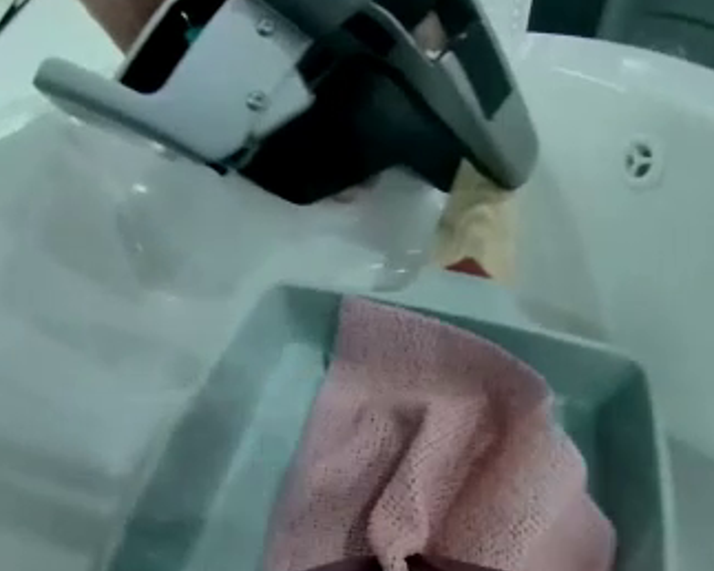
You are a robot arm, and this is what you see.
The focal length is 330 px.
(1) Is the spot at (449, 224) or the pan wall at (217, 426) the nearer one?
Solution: the pan wall at (217, 426)
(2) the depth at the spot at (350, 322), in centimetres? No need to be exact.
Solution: 14 centimetres
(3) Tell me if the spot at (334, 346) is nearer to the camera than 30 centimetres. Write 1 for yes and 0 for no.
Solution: 1
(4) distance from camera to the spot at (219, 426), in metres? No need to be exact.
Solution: 0.11 metres
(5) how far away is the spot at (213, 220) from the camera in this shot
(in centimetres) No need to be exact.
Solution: 21 centimetres
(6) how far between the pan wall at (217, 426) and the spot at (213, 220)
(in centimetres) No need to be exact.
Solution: 14 centimetres
